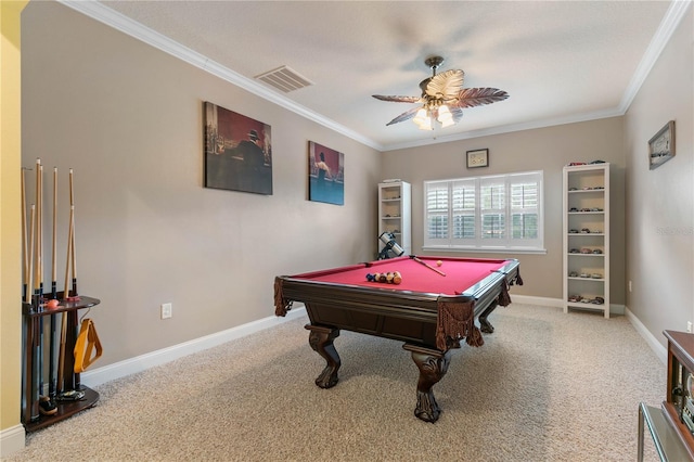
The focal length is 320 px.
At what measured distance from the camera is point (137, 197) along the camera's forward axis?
2396mm

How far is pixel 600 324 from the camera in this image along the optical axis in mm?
3500

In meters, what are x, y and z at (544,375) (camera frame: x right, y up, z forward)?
(1.41, -1.03, 2.27)

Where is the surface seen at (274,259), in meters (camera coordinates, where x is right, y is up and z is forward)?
(-0.82, -0.33, 3.60)

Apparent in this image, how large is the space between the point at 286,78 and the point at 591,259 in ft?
14.2

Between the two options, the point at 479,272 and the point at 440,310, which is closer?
the point at 440,310

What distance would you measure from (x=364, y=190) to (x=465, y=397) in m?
3.75

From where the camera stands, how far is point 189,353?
273 cm

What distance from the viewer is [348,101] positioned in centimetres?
374

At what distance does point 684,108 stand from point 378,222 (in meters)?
3.77

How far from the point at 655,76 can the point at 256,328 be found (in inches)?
170

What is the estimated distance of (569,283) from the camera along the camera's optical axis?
4.21m

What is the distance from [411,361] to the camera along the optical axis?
252 cm

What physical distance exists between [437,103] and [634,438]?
2434mm

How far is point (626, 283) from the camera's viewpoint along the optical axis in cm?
389

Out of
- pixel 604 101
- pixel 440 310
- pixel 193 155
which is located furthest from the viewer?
pixel 604 101

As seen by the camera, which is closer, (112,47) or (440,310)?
(440,310)

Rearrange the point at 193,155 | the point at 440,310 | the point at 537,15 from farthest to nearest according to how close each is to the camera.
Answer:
the point at 193,155
the point at 537,15
the point at 440,310

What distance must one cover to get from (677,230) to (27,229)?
14.0 ft

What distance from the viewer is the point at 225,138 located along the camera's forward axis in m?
3.00

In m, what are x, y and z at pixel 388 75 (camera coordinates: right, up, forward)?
(0.40, 1.51, 3.08)

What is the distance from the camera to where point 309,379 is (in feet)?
7.37
